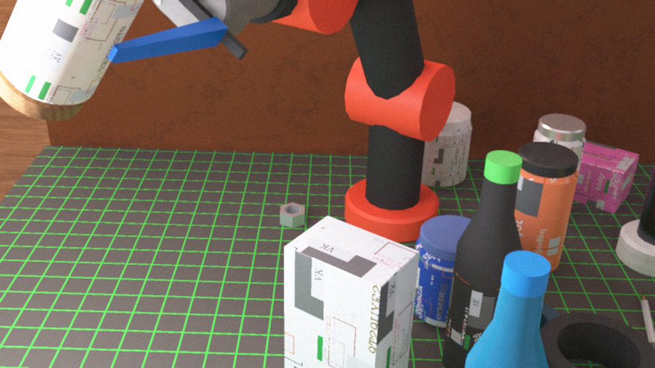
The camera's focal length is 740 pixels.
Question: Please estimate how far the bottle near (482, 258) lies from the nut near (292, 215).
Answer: 35 centimetres

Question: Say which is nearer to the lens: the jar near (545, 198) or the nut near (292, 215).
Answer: the jar

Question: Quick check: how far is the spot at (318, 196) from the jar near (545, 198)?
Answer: 33 centimetres

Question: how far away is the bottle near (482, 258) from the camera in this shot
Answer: 65 centimetres

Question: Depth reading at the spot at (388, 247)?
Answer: 63 centimetres

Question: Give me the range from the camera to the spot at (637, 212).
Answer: 101 centimetres

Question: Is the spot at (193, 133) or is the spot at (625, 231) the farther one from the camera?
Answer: the spot at (193, 133)

